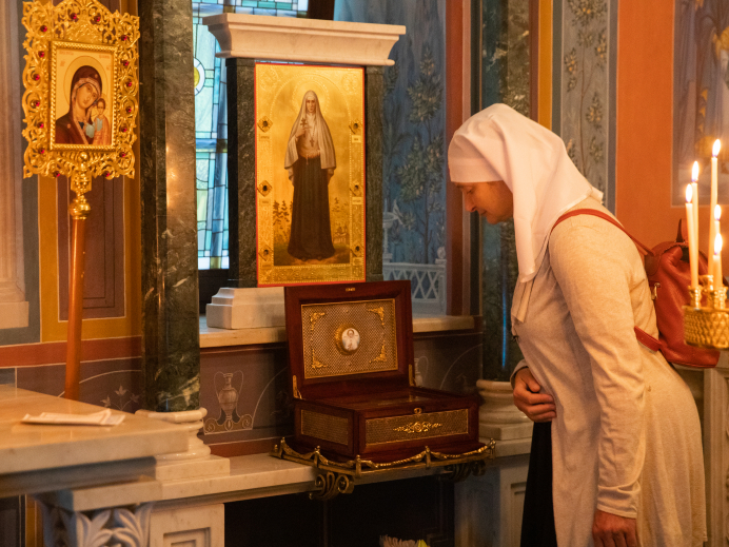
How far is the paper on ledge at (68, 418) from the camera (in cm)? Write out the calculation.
Edges: (23, 417), (124, 416)
Physical size ≈ 28.0 cm
Size in the image = √((124 − 23)² + (417 − 416)²) = 101 px
Focal length ≈ 980 px
Distance from the camera = focal length × physical size / size in the image = 980 × 28.0 / 101 = 271.7 cm
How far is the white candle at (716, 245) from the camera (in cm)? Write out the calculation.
Edges: (716, 204), (715, 285)
Physical size ≈ 13.9 cm
Size in the image = √((716 − 715)² + (285 − 204)²) = 81 px
Distance from the camera = focal length × physical size / size in the image = 980 × 13.9 / 81 = 168.2 cm
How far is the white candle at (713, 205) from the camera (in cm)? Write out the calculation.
Edges: (715, 139), (712, 267)
Physical size ≈ 23.0 cm
Size in the image = √((715 − 712)² + (267 − 139)²) = 128 px
Distance from the camera = focal length × physical size / size in the image = 980 × 23.0 / 128 = 176.1 cm
